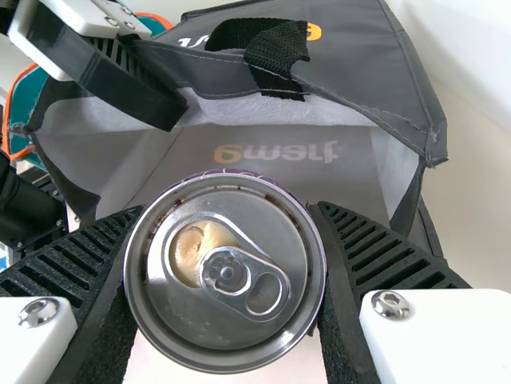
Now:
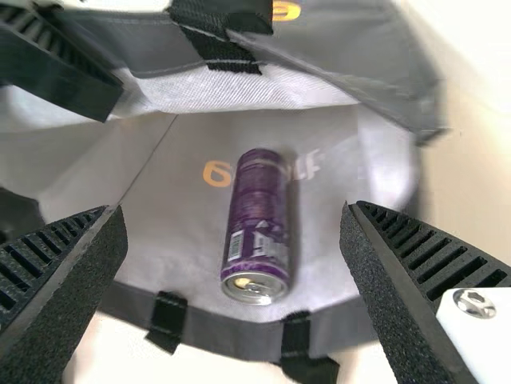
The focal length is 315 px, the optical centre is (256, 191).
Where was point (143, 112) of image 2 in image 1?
[198, 123]
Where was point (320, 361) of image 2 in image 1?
hidden
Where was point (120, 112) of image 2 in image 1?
[180, 122]
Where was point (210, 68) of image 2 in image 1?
[262, 94]
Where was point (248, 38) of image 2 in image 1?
[301, 78]
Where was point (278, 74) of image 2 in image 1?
[317, 100]
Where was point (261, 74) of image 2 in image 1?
[304, 100]
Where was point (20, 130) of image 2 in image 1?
[86, 133]
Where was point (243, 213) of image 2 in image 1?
hidden
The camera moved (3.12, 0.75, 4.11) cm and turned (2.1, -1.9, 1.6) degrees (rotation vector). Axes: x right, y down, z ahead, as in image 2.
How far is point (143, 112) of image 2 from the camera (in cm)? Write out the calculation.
Same point in image 1: (198, 123)
Lens distortion: small
Without the rotation = (198, 123) rotated by (-2.1, 1.9, -1.6) degrees = (207, 137)
Disparity in x = 207 - 143 = 64 px
Pixels from centre = 207 - 256 = -49 px
Depth = (focal length * move right - pixels from centre * move ahead) / disparity = (315 * 3.12 - (-49) * 4.11) / 64 = (982.8 - (-201.39)) / 64 = 1184.19 / 64 = 18.5 cm
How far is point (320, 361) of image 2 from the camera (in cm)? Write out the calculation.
Same point in image 1: hidden, so can't triangulate
Estimated depth ≈ 27.1 cm
